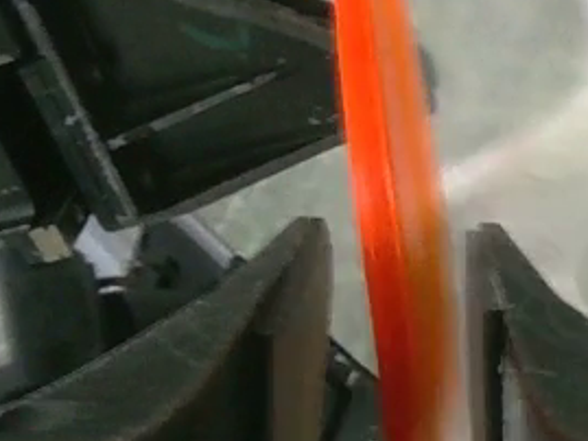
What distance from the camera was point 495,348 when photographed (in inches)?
3.70

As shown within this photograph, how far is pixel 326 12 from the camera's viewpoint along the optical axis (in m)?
0.233

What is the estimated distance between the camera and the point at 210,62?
22.9 centimetres

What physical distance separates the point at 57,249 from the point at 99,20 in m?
0.054

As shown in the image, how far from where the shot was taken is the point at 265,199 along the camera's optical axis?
20.16 inches

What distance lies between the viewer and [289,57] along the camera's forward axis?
22.8cm

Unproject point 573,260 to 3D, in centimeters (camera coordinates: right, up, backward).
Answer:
(10.5, -1.5, -34.9)

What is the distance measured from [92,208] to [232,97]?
43mm

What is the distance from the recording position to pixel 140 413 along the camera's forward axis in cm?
7.9

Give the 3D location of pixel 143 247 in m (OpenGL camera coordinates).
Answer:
(-0.086, -0.015, -0.580)

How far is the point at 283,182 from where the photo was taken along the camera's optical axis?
50.1cm

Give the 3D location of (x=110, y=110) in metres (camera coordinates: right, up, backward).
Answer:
(-0.042, 0.026, -0.230)

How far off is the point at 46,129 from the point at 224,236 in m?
0.308

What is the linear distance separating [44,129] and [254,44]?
54mm

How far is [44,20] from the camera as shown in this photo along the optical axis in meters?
0.213

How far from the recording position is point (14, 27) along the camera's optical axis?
0.687 ft
